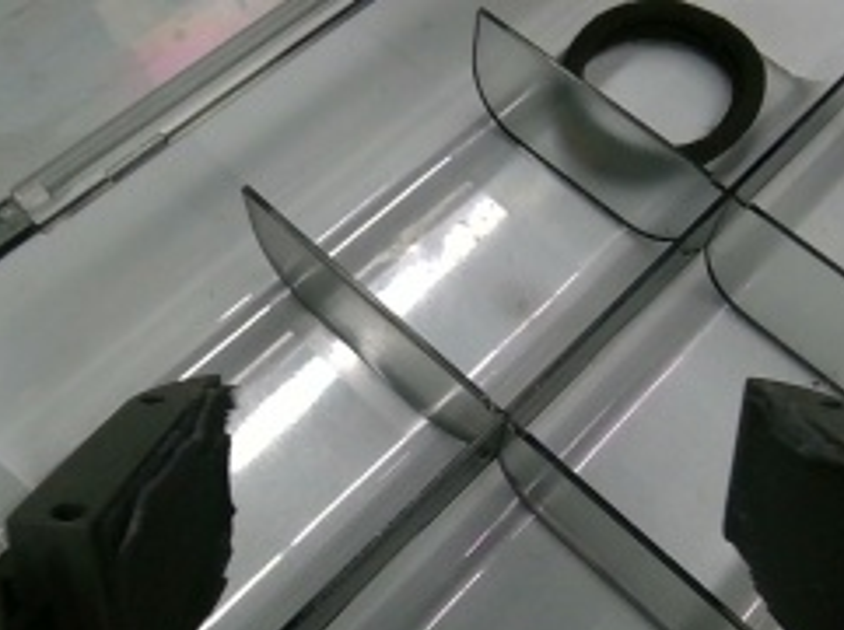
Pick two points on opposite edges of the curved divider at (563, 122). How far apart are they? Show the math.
Real size ≈ 5.6 cm
Edges: (473, 56), (696, 220)
Size in the image = √((696 − 473)² + (220 − 56)²) = 277 px
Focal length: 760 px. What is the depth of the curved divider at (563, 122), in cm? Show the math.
Depth = focal length × real size / size in the image = 760 × 5.6 / 277 = 15.4 cm
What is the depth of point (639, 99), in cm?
16.8
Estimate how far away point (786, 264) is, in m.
0.131
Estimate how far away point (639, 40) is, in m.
0.175
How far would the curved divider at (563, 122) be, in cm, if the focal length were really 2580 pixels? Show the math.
Depth = focal length × real size / size in the image = 2580 × 5.6 / 277 = 52.2 cm
